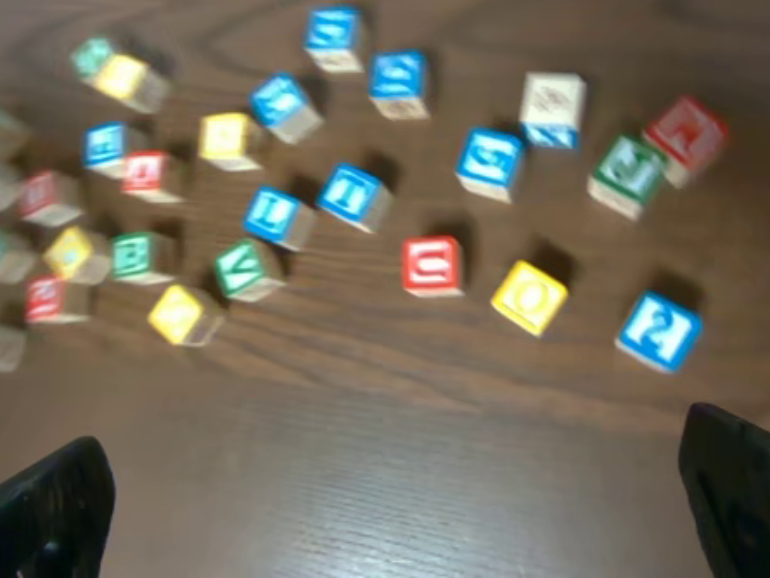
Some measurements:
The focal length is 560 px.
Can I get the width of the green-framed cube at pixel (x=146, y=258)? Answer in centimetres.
about 4.0 cm

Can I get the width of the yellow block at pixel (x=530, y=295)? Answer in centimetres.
about 3.2 cm

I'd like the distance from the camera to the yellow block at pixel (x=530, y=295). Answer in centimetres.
about 30.3 cm

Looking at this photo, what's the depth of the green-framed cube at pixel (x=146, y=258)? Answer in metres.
about 0.383 m

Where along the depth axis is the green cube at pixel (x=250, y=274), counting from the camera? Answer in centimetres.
about 35.6 cm

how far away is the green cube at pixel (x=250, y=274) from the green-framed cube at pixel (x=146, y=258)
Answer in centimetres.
about 8.3 cm

